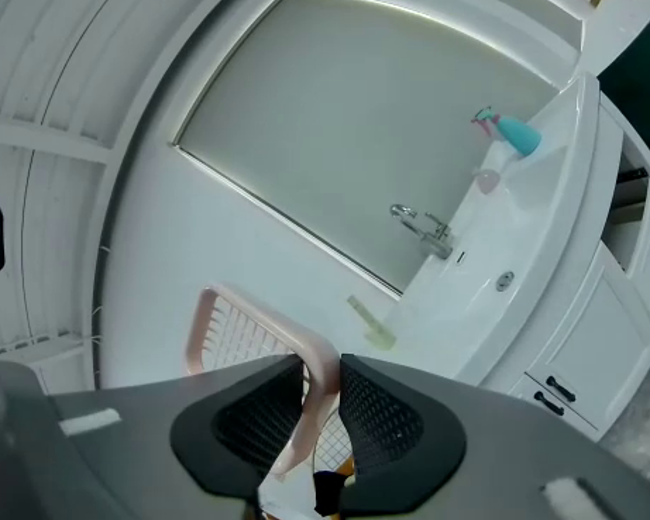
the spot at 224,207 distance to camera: 96.0 cm
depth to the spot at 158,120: 106.0 cm
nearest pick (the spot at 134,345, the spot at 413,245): The spot at 413,245
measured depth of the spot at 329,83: 92.8 cm
